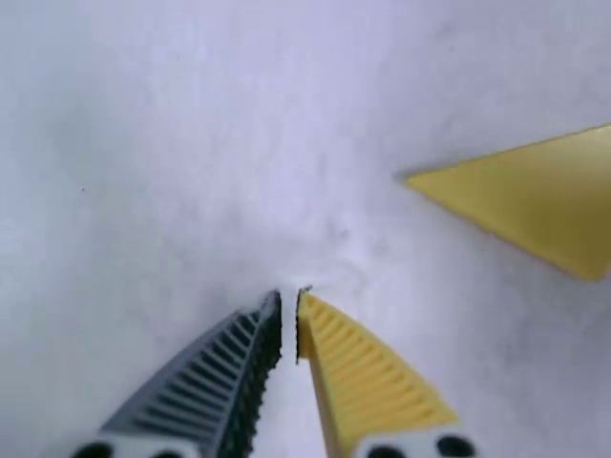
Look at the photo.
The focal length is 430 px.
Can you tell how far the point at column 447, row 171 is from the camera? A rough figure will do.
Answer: 0.13 m
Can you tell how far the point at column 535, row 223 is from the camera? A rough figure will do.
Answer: 0.13 m
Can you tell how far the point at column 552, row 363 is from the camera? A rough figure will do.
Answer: 0.13 m
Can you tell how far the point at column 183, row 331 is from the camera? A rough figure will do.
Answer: 0.14 m
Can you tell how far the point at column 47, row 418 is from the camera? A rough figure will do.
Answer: 0.14 m
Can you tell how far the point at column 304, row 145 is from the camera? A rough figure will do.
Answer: 0.14 m
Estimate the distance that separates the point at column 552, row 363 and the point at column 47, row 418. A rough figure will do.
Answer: 0.16 m
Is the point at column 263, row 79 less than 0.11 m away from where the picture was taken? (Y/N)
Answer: N
